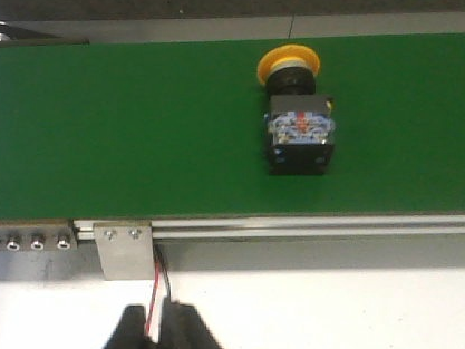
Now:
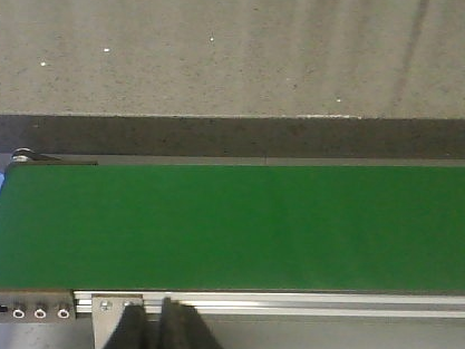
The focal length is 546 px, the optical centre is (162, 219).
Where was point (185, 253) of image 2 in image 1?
[199, 166]
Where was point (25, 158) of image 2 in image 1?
[0, 36]
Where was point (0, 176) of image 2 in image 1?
out of view
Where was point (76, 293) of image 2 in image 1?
[76, 223]
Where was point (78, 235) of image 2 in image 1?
[73, 145]
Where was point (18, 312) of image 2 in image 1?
[12, 245]
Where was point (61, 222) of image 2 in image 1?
[52, 127]
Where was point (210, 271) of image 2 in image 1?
[228, 190]
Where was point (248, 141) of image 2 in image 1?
out of view
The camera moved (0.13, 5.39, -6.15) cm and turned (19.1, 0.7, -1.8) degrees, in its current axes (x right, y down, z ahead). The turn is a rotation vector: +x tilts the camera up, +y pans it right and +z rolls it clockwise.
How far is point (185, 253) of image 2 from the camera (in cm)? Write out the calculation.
In image 1: (199, 166)
Lens distortion: small
With the camera's turn undone = (199, 166) rotated by (-19.1, -0.7, 1.8) degrees = (192, 352)
Disparity in y = 352 - 253 = 99 px
Pixels from centre = 352 - 219 = 133 px
Depth = (focal length * move down - pixels from centre * move ahead) / disparity = (546 * 5.39 - 133 * (-6.15)) / 99 = (2942.94 - (-817.95)) / 99 = 3760.89 / 99 = 38.0 cm
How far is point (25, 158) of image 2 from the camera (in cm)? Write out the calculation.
In image 1: (0, 36)
Lens distortion: small
With the camera's turn undone = (0, 36) rotated by (-19.1, -0.7, 1.8) degrees = (4, 219)
Disparity in y = 219 - 158 = 61 px
Pixels from centre = 219 - 219 = 0 px
Depth = (focal length * move down - pixels from centre * move ahead) / disparity = (546 * 5.39 - 0 * (-6.15)) / 61 = (2942.94 - 0) / 61 = 2942.94 / 61 = 48.2 cm
